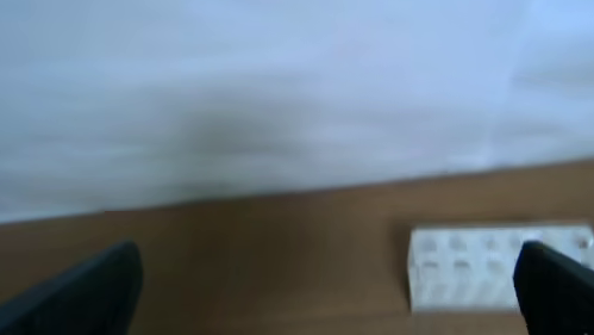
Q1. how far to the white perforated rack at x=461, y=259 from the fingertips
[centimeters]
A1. 31 cm

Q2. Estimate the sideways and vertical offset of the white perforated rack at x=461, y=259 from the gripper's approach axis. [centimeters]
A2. 12 cm right, then 20 cm down

